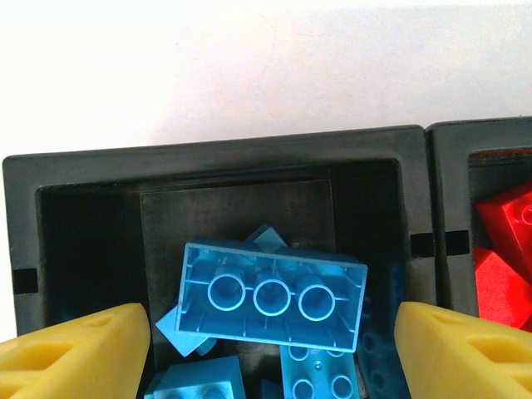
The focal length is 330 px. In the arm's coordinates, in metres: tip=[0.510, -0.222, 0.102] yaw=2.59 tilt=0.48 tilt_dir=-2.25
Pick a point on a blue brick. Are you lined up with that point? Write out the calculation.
Blue brick: at (268, 293)
Going straight down, the gripper lands at: (268, 303)
Error right in the picture ≈ 0.000 m
Error up in the picture ≈ 0.002 m
Picture right, in the arm's axes = (cos(yaw), sin(yaw)) = (cos(2.59), sin(2.59)) = (-0.852, 0.524)
Picture up, in the arm's axes = (-sin(yaw), cos(yaw)) = (-0.524, -0.852)
Move = error right × picture right + error up × picture up = 0.000 × (-0.852, 0.524) + 0.002 × (-0.524, -0.852) = (-0.001, -0.002) m
Target = tip + move = (0.510, -0.222) + (-0.001, -0.002) = (0.509, -0.224) m
Length of the move = √((-0.001)² + (-0.002)²) = 0.002 m
Lined up (within 0.02 m)? 0.002 < 0.02, so yes
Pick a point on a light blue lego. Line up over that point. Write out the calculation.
Light blue lego: at (314, 373)
Going straight down, the gripper lands at: (268, 303)
Error right in the picture ≈ 0.019 m
Error up in the picture ≈ -0.035 m
Picture right, in the arm's axes = (cos(yaw), sin(yaw)) = (cos(2.59), sin(2.59)) = (-0.852, 0.524)
Picture up, in the arm's axes = (-sin(yaw), cos(yaw)) = (-0.524, -0.852)
Move = error right × picture right + error up × picture up = 0.019 × (-0.852, 0.524) + (-0.035) × (-0.524, -0.852) = (0.002, 0.040) m
Target = tip + move = (0.510, -0.222) + (0.002, 0.040) = (0.512, -0.182) m
Length of the move = √(0.002² + 0.040²) = 0.040 m
Already lined up (within 0.02 m)? 0.040 ≥ 0.02, so no
